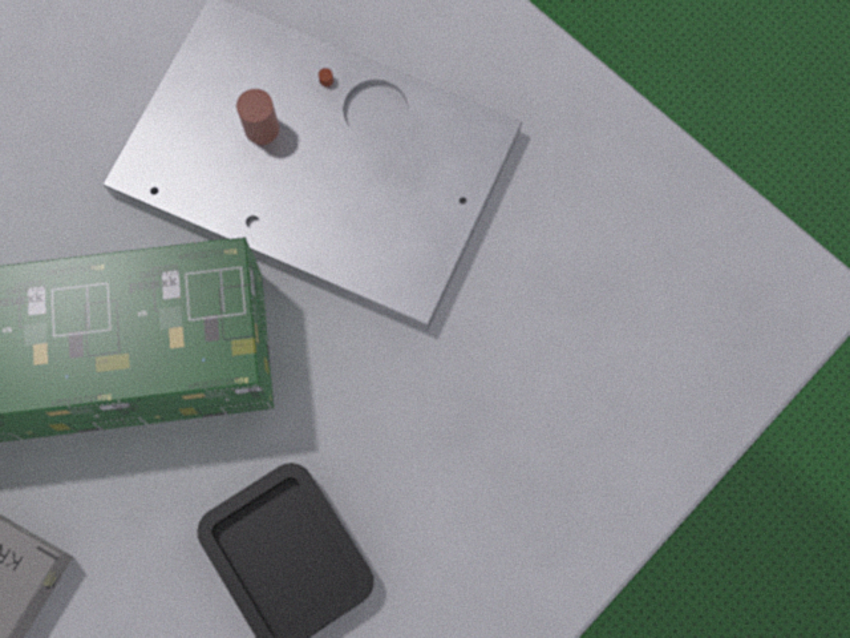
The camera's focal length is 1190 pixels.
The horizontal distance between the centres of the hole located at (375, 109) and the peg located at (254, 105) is 63 mm.
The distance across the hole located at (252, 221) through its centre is 8 mm.
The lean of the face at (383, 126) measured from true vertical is 90°.
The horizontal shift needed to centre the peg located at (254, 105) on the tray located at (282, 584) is 229 mm.
